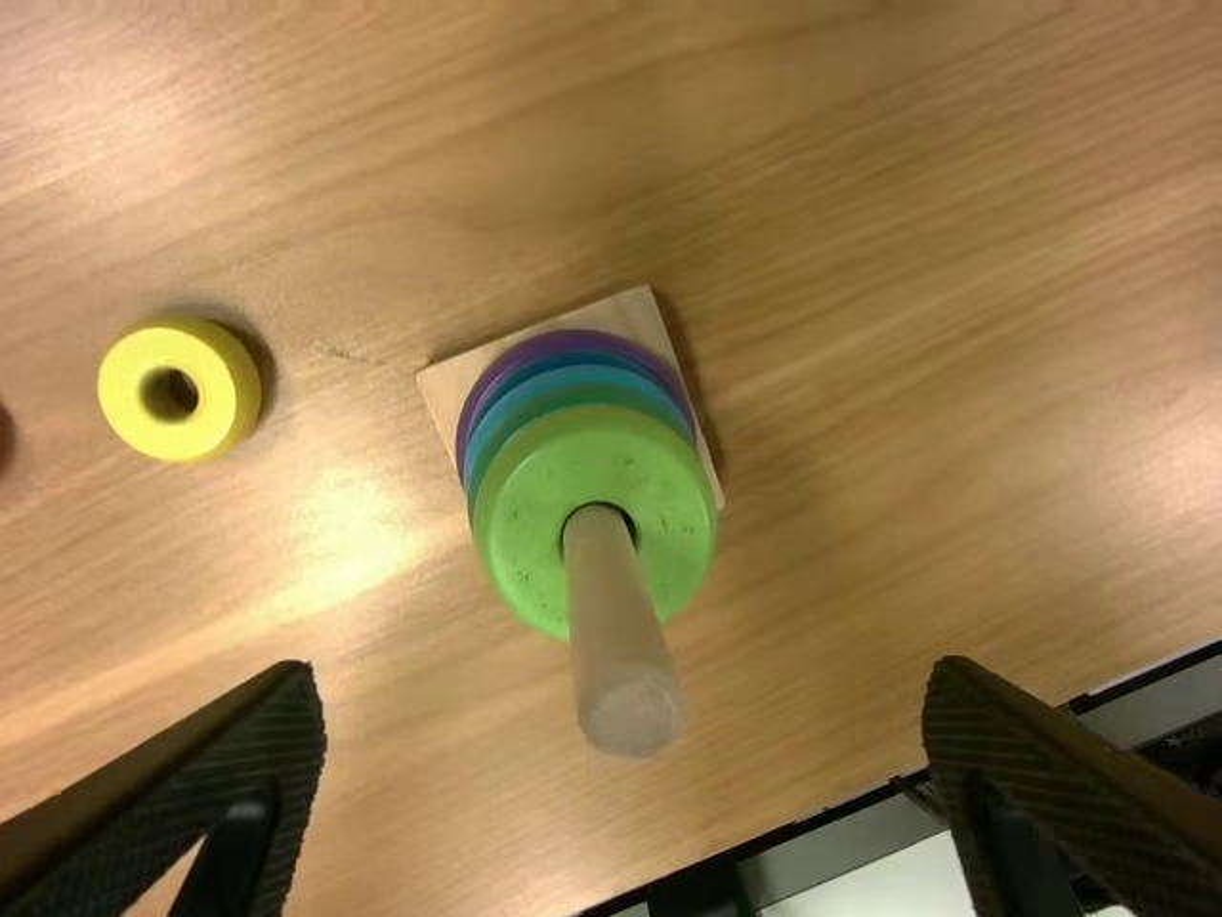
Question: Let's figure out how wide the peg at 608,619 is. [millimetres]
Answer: 15 millimetres

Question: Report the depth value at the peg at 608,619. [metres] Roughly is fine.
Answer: 0.12 metres

